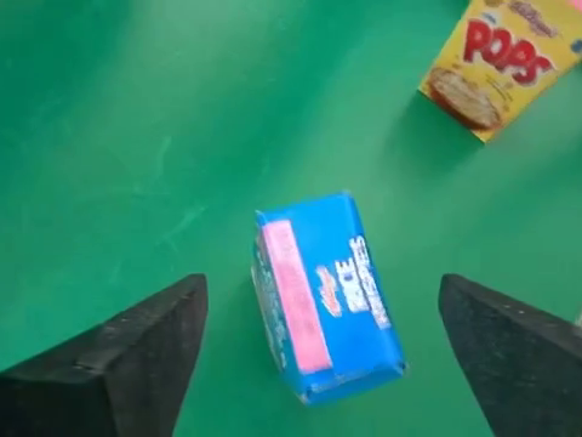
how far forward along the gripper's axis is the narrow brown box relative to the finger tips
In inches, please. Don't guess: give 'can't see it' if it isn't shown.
can't see it
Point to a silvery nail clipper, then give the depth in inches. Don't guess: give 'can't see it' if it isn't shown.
can't see it
Is 2 inches more than the distance from the fingertips to the blue cereal box near (x=321, y=298)? Don't guess: give 'can't see it' if it isn't shown.
Yes.
